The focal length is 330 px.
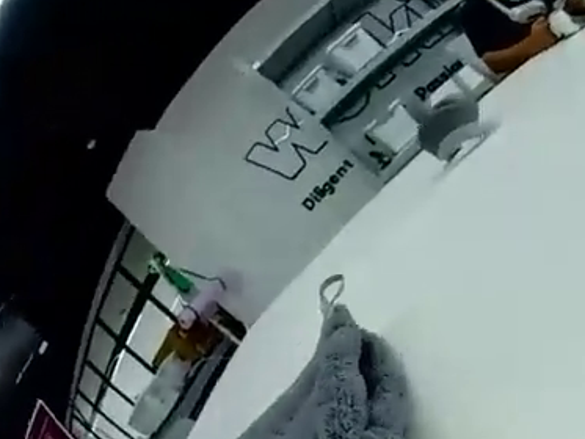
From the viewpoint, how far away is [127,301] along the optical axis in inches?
149.90

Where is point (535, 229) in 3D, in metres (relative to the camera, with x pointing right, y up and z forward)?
(0.156, 0.002, 0.175)

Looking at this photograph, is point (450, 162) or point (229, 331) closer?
point (450, 162)

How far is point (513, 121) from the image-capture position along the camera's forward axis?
0.40 m

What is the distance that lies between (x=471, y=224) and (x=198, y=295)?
2321 mm

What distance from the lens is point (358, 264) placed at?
0.51 meters

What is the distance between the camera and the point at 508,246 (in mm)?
189

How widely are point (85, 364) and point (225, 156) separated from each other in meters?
4.09

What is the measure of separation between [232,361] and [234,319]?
2009mm

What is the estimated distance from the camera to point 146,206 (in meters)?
2.82

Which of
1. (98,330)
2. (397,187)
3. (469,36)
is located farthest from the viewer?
(98,330)

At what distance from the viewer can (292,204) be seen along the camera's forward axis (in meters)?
2.75

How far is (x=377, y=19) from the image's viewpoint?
7.586 feet

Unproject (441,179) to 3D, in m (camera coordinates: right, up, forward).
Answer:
(0.228, 0.071, 0.483)

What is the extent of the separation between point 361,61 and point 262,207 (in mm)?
1433

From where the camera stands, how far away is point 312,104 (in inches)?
81.32

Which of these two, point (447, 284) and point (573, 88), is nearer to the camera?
point (447, 284)

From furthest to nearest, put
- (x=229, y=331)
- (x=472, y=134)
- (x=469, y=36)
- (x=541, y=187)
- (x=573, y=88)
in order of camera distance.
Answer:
(x=229, y=331), (x=469, y=36), (x=472, y=134), (x=573, y=88), (x=541, y=187)

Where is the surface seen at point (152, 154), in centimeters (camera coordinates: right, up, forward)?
(-126.5, 63.9, 279.0)

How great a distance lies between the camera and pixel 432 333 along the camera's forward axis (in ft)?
0.63

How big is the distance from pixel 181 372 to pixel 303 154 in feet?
6.48

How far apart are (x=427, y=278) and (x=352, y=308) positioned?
0.14m

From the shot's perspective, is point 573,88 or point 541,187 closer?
point 541,187
